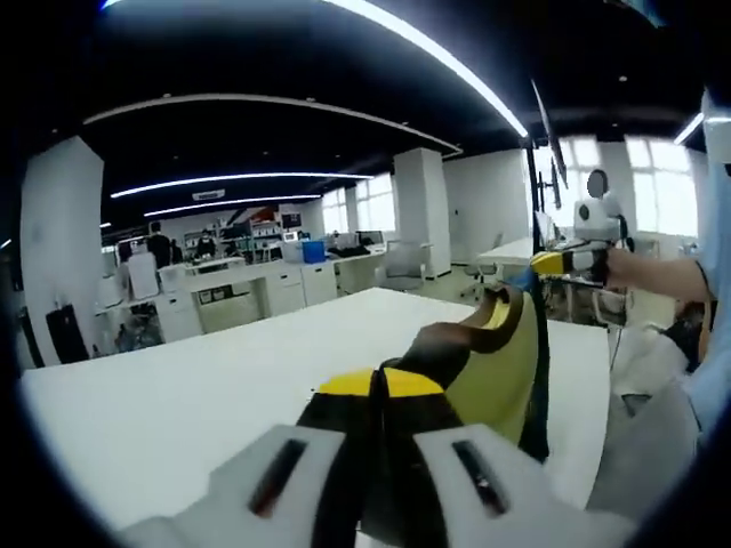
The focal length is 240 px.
depth from camera for point (475, 82)
I need it in feet. Round it. Don't use digits.

Six feet

Point (312, 222) — depth, in feet? Round it. Don't use digits.

Twenty feet

How much farther away does point (240, 217) sit than point (456, 80), in feet? Round it. Don't use digits.

Eleven feet

Of the two, point (239, 270) and point (241, 297), which one is farther back?

Point (241, 297)

How far away from the viewer does point (312, 212) sit, in feet? Round it. Don't use digits.

Nineteen feet

